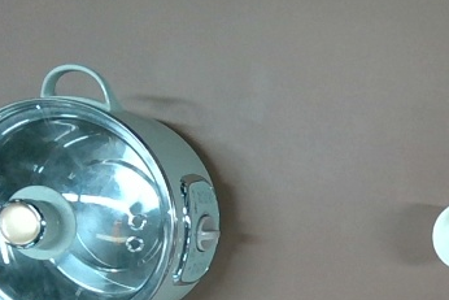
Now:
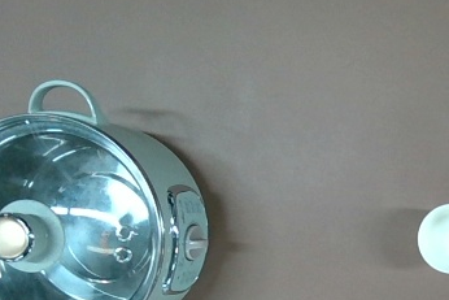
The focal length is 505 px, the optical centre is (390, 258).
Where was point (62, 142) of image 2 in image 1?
[74, 127]
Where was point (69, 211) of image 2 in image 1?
[79, 198]
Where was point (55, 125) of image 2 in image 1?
[67, 110]
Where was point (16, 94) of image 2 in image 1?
[28, 78]
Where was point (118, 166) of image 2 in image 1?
[130, 154]
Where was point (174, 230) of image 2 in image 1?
[186, 220]
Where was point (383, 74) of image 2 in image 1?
[400, 67]
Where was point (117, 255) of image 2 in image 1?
[129, 244]
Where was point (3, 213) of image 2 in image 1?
[14, 199]
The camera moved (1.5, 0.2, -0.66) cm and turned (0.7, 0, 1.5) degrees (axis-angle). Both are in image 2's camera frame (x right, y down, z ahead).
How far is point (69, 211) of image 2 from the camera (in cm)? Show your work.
Match in image 1: (79, 198)
Lens distortion: small
Without the rotation = (79, 198) rotated by (-0.7, 0, -1.5) degrees = (78, 212)
Disparity in x = 78 - 69 = 9 px, too small to triangulate
Depth by eye ≈ 54.2 cm
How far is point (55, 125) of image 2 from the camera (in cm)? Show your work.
Match in image 1: (67, 110)
Lens distortion: too large to triangulate
Depth by eye ≈ 49.8 cm
